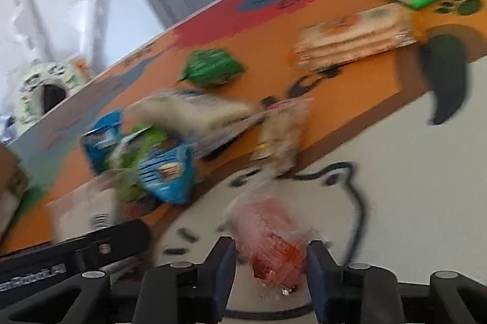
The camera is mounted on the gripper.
Slicing the image top to bottom at a point between the small beige snack @ (378, 30) and the green snack @ (209, 67), would the small beige snack @ (378, 30) be in the right or left half?
Answer: right
If the box drawn around the green snack @ (209, 67) is expanded until it covers the small beige snack @ (378, 30) too, which vertical edge of the box stays where it was, the left or right one?
Answer: left
